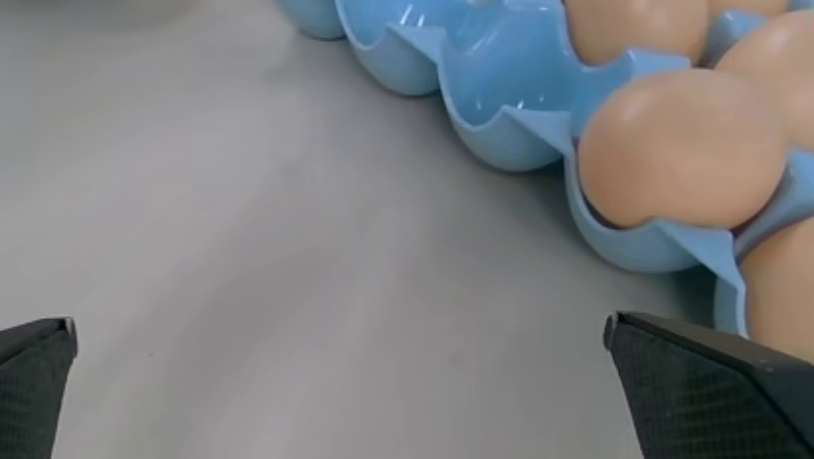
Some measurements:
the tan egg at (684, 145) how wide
Somewhere near 1.8 inches.
